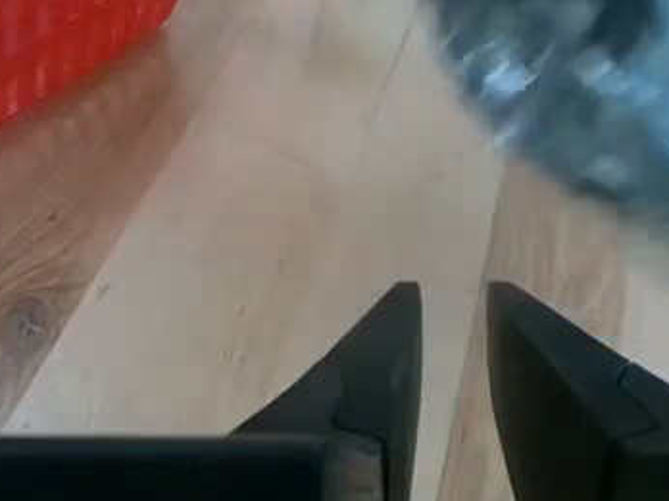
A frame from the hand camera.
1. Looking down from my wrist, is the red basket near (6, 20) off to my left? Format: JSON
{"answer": true}
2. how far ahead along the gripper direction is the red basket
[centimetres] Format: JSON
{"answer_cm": 1.2}
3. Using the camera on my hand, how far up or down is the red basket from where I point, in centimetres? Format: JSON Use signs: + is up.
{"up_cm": 4.8}
